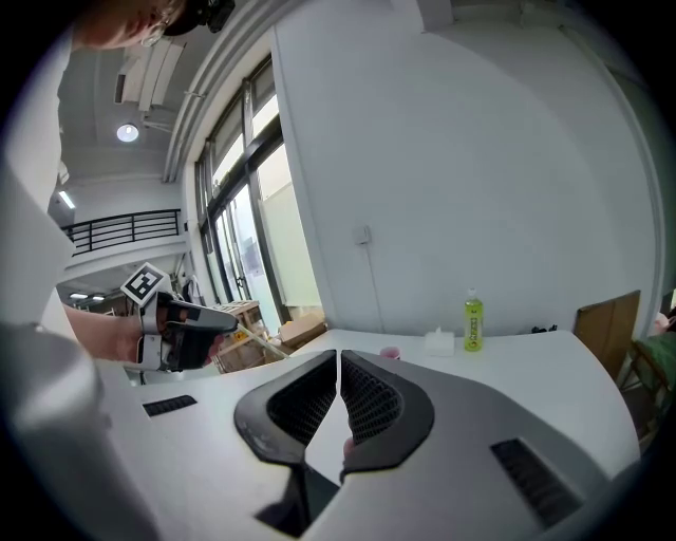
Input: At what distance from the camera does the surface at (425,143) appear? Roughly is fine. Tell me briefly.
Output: Its depth is about 55cm.
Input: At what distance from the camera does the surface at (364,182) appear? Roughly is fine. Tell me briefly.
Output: Its depth is about 73cm.
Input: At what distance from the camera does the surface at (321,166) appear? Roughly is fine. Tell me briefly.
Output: Its depth is about 84cm.
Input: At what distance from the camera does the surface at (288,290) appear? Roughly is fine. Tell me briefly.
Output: Its depth is about 169cm.
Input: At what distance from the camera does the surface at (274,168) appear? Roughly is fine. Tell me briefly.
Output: Its depth is about 153cm.
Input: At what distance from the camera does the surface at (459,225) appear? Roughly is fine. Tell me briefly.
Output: Its depth is about 56cm.
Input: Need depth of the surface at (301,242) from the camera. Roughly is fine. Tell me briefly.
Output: 143cm from the camera.
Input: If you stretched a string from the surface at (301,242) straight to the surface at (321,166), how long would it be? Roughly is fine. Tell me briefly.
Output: They're about 73cm apart.
